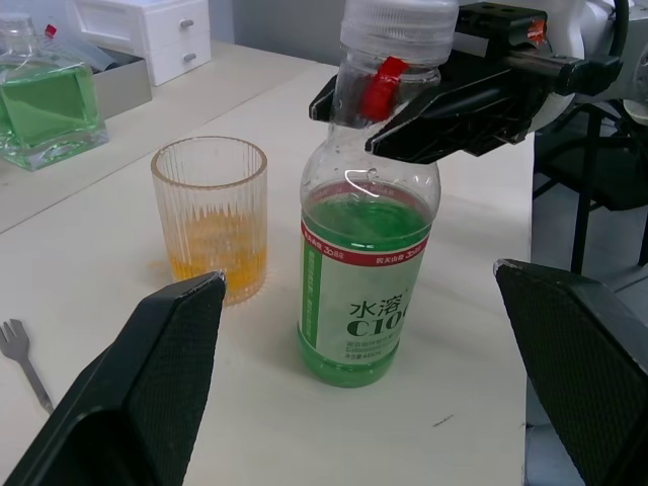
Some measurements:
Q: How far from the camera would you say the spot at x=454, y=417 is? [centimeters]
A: About 23.0 centimeters.
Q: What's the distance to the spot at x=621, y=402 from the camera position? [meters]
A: About 0.060 meters.
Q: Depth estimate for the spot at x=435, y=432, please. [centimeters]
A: About 22.2 centimeters.
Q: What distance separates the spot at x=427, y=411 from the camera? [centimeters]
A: About 23.2 centimeters.
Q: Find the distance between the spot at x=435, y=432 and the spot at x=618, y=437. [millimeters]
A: About 179 millimeters.
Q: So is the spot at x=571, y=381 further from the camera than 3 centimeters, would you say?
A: Yes.
